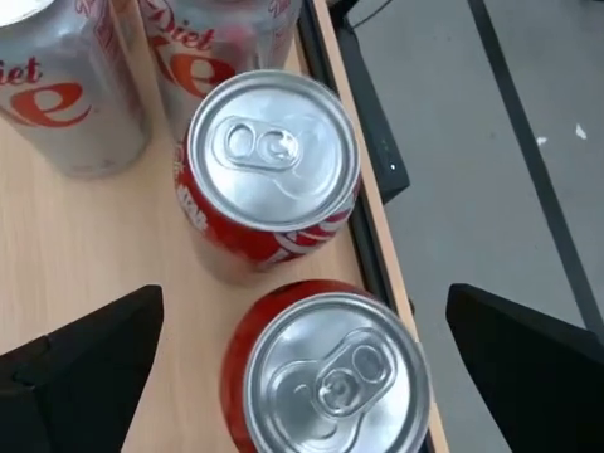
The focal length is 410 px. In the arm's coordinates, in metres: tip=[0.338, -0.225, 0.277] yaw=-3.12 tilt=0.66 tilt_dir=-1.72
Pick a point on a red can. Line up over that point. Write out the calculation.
Red can: pixel (331, 365)
Spot straight below the gripper: (304, 303)
Offset right in the image ≈ 0.008 m
Offset up in the image ≈ -0.017 m
Image right, in the arm's axes = (cos(yaw), sin(yaw)) = (cos(-3.12), sin(-3.12)) = (-1.000, -0.022)
Image up, in the arm's axes = (-sin(yaw), cos(yaw)) = (0.022, -1.000)
Move = offset right × image right + offset up × image up = 0.008 × (-1.000, -0.022) + (-0.017) × (0.022, -1.000) = (-0.008, 0.017) m
Goal = tip + move = (0.338, -0.225) + (-0.008, 0.017) = (0.330, -0.208) m
Length of the move = √((-0.008)² + 0.017²) = 0.019 m
Lined up already (within 0.02 m)? 0.019 < 0.02, so yes
